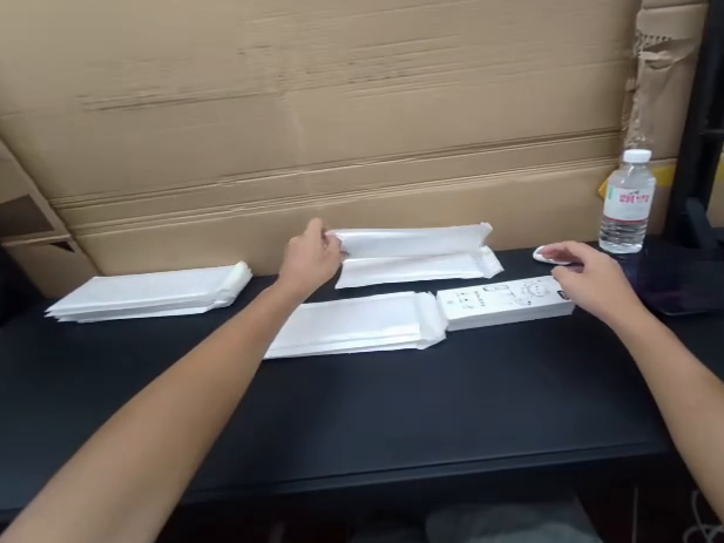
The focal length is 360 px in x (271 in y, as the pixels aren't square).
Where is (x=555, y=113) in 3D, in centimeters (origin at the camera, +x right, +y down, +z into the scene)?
(29.7, -31.4, 47.2)

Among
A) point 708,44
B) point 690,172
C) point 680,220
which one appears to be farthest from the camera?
point 680,220

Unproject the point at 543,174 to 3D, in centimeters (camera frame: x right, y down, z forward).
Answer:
(29.5, -20.2, 53.0)

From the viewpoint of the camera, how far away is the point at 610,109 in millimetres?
460

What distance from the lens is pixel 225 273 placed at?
0.631 m

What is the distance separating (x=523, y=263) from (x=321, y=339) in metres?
0.342

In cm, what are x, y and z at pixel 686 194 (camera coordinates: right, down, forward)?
(52.7, -15.7, 51.1)

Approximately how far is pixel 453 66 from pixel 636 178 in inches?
13.46

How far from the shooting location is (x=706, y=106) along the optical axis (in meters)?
0.410

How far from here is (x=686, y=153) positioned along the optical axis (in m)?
0.467

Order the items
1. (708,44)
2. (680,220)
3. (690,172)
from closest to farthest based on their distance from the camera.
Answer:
(708,44) → (690,172) → (680,220)

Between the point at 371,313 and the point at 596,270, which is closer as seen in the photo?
the point at 596,270

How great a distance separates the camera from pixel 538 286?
45.3cm

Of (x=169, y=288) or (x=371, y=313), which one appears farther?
(x=169, y=288)

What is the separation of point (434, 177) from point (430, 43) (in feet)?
0.834

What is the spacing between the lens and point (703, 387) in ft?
0.913

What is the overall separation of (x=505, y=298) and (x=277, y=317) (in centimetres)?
26.4

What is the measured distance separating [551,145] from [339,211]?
372mm

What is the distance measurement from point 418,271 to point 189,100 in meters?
0.474

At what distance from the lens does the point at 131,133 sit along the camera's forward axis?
533mm

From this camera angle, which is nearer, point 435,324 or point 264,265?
point 435,324

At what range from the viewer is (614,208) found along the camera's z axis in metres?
0.496

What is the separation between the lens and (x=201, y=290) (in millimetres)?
594
